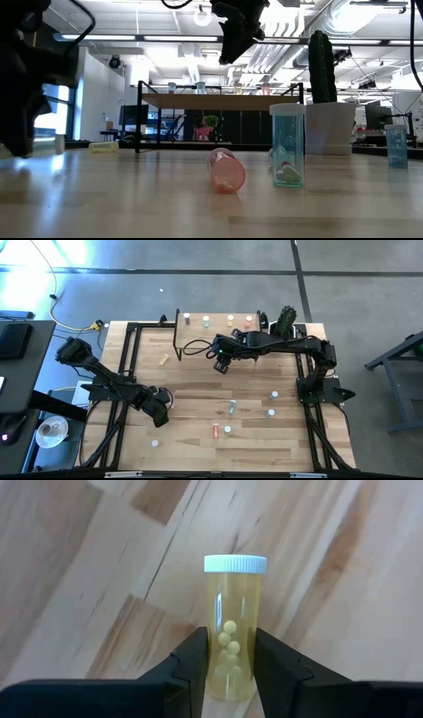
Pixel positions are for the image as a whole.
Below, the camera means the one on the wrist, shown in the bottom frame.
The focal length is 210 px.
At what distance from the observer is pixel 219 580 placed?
0.300 ft

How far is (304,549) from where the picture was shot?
0.414ft

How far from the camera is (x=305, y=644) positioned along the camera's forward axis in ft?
0.428

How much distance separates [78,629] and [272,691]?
0.099 metres

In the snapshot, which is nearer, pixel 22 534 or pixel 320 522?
pixel 22 534

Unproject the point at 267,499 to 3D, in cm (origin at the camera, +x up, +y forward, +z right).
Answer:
(5.7, 12.1, 3.1)

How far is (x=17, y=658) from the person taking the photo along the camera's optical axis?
107 millimetres

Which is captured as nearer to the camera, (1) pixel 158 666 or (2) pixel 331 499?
(1) pixel 158 666

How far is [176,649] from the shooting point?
3.07 inches

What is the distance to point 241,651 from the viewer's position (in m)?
0.094

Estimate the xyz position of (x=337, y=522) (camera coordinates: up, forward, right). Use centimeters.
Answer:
(4.7, 12.8, 7.5)

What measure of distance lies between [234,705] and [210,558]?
0.088m

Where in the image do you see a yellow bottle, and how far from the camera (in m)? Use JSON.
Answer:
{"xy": [232, 628], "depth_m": 0.092}

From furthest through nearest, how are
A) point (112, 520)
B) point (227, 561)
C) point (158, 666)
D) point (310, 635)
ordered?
point (310, 635) → point (112, 520) → point (227, 561) → point (158, 666)

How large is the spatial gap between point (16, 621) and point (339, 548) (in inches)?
7.17

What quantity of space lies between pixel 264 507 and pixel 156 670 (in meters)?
0.104

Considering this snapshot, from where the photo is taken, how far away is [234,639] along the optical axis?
93mm

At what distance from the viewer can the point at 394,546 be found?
0.135 meters
